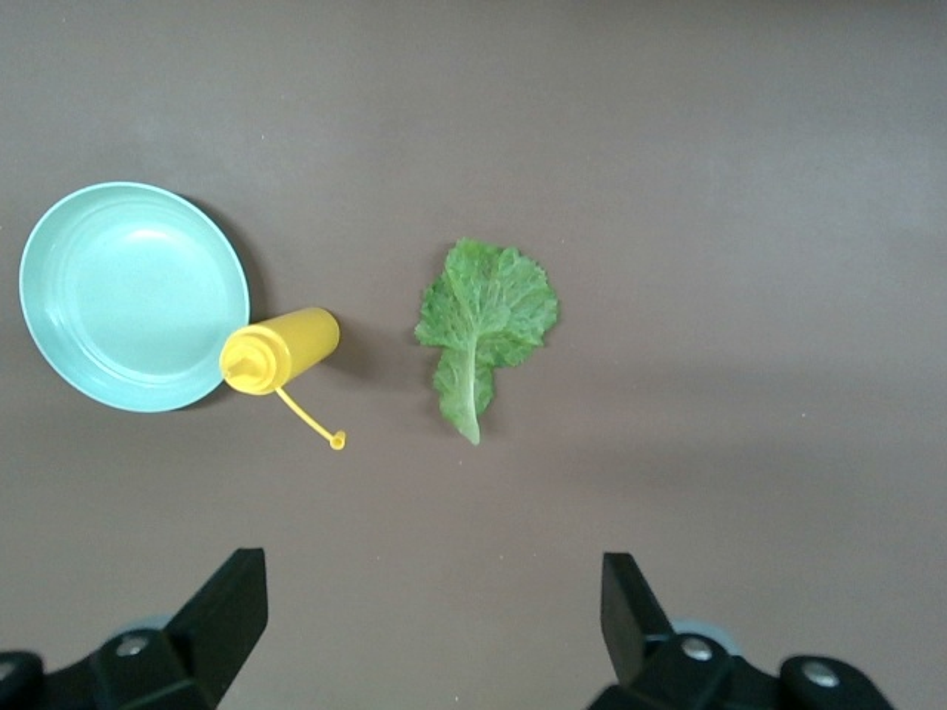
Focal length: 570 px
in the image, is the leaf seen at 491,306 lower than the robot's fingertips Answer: No
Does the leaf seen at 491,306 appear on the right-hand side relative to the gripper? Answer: Yes
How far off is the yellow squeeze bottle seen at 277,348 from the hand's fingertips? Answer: 255 millimetres
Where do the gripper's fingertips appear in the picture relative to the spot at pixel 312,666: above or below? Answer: Above
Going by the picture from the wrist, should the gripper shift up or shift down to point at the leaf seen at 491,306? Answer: Up
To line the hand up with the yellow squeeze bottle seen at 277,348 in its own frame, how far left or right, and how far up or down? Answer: 119 millimetres to the left; 41 millimetres up
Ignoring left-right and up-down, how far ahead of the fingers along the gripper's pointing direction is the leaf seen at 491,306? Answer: 337 millimetres
